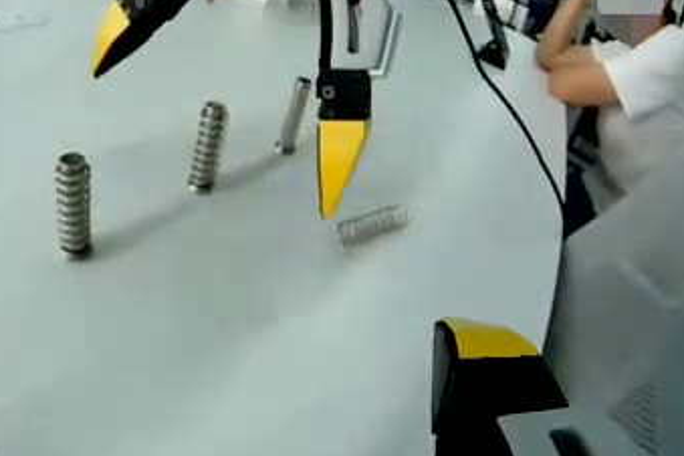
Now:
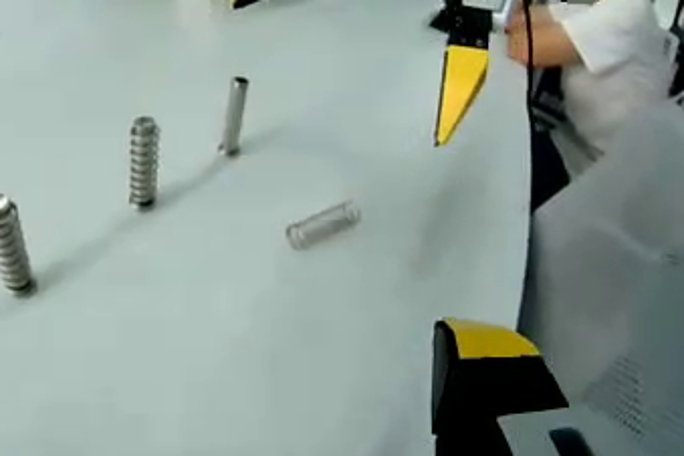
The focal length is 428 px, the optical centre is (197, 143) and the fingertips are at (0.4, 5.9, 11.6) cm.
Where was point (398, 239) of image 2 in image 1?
[442, 245]
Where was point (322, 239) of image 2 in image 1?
[371, 239]
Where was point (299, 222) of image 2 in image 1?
[351, 220]
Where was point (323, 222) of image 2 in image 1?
[374, 222]
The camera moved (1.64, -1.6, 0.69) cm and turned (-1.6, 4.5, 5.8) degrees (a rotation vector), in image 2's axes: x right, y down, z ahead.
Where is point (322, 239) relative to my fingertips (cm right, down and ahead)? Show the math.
In image 1: (371, 239)
Lens distortion: large, but it mostly cancels out here
With the camera's turn undone = (371, 239) rotated by (1.6, -4.5, -5.8) degrees = (340, 208)
Disparity in y = 208 − 239 = -31 px
Pixels from centre = 208 − 143 = 65 px
Depth = (focal length × move down − pixels from centre × move ahead) / disparity = (428 × (-1.6) − 65 × 0.69) / (-31) = (-684.8 − 44.85) / (-31) = -729.65 / (-31) = 23.5 cm
Right of the camera ≈ 7.2 cm
Down from the camera ≈ 5.5 cm
Offset = (right, down, depth) − fingertips = (7.2, 5.5, 23.5) − (0.4, 5.9, 11.6) = (6.8, -0.4, 11.9) cm
Between the fingers? no
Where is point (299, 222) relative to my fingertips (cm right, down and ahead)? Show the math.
In image 1: (351, 220)
Lens distortion: small
With the camera's turn undone = (351, 220) rotated by (1.6, -4.5, -5.8) degrees = (320, 192)
Disparity in y = 192 − 222 = -30 px
Pixels from centre = 192 − 143 = 49 px
Depth = (focal length × move down − pixels from centre × move ahead) / disparity = (428 × (-1.6) − 49 × 0.69) / (-30) = (-684.8 − 33.81) / (-30) = -718.61 / (-30) = 24.0 cm
Right of the camera ≈ 5.9 cm
Down from the camera ≈ 4.6 cm
Offset = (right, down, depth) − fingertips = (5.9, 4.6, 24.0) − (0.4, 5.9, 11.6) = (5.5, -1.3, 12.4) cm
Between the fingers? no
